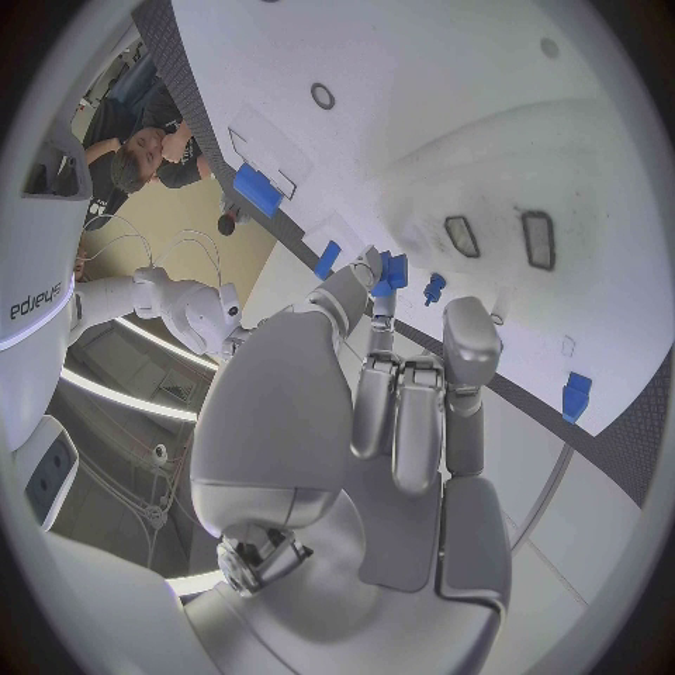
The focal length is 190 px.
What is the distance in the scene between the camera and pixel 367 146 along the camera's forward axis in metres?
0.072

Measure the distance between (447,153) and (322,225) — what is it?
0.162 m

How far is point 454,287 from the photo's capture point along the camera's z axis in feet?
0.431

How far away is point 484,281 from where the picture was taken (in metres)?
0.098

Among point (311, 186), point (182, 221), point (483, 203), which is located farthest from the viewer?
point (182, 221)

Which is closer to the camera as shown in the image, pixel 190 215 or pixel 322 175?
pixel 322 175

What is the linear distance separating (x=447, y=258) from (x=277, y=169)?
12.9 centimetres

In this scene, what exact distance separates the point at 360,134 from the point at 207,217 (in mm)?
2439

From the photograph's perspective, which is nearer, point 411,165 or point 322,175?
point 411,165

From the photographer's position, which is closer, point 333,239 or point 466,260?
point 466,260

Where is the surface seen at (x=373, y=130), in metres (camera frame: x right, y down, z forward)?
(0.014, -0.071, 0.061)

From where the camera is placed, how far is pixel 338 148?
0.086m

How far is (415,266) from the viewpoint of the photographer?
14.1cm

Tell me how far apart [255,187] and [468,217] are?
0.699 ft

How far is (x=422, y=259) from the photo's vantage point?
124 mm

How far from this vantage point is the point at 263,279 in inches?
50.30

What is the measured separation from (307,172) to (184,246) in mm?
2434

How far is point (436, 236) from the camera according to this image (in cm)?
9.3

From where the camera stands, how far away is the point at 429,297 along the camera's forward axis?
14.1 centimetres

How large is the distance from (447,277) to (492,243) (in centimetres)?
6.6

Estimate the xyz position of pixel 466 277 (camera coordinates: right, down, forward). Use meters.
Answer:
(0.087, -0.033, 0.111)

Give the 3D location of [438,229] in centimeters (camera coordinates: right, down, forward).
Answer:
(5.3, -4.7, 8.7)

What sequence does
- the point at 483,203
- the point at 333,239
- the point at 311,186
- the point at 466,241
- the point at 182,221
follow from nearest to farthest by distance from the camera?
the point at 483,203 → the point at 466,241 → the point at 311,186 → the point at 333,239 → the point at 182,221
